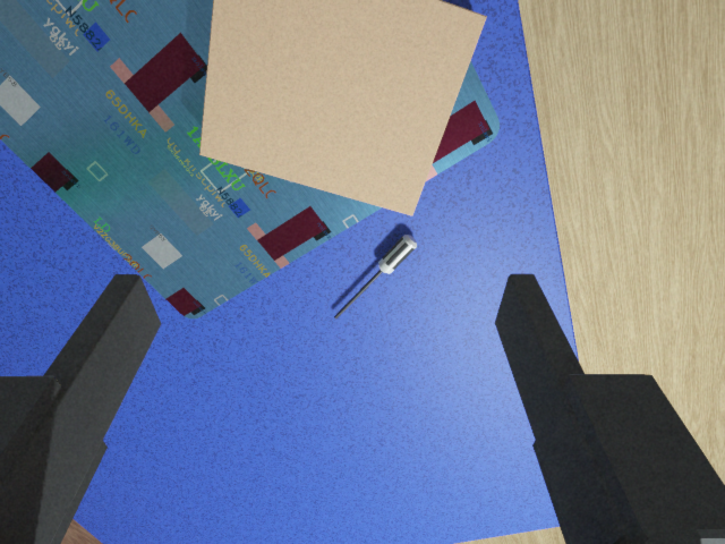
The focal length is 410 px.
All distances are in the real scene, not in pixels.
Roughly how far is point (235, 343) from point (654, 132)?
39.48 inches

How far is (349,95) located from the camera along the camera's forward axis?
1.041 ft

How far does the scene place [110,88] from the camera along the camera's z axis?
36.2cm

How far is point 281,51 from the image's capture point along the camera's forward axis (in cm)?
30.4

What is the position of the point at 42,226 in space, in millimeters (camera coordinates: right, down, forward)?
(-333, -48, 430)

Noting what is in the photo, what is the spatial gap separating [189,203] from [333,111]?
0.598ft

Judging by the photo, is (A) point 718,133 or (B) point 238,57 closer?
(B) point 238,57

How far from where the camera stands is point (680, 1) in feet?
2.66

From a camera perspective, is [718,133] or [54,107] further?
[718,133]

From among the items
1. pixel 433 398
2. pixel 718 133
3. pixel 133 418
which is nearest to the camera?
pixel 433 398

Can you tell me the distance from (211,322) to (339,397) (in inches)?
7.35

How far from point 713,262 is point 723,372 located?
41.8 cm

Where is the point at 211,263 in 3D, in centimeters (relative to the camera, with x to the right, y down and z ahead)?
(-16.2, -0.9, 44.4)

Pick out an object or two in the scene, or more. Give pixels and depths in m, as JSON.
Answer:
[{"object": "box", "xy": [337, 91], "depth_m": 0.316}, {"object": "screwdriver", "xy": [387, 264], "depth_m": 0.416}]

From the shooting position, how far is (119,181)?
403 millimetres

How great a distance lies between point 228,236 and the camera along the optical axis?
0.43m

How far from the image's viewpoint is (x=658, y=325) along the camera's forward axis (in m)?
1.19

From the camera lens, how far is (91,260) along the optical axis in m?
0.45
